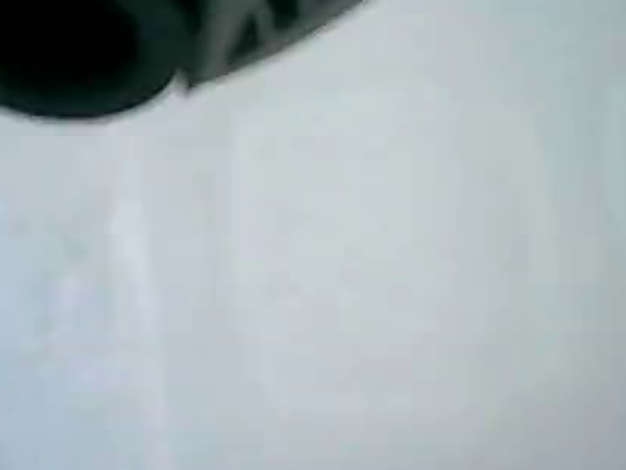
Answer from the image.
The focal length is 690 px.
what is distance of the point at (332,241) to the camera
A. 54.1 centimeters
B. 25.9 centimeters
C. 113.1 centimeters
B. 25.9 centimeters
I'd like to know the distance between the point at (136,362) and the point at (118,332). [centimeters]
1.3 centimeters
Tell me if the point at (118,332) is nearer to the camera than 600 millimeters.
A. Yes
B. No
A. Yes
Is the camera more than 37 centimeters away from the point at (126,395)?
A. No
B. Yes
A. No
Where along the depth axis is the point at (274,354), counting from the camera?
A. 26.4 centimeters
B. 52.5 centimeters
A. 26.4 centimeters
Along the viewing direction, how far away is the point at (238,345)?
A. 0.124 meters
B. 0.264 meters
B. 0.264 meters
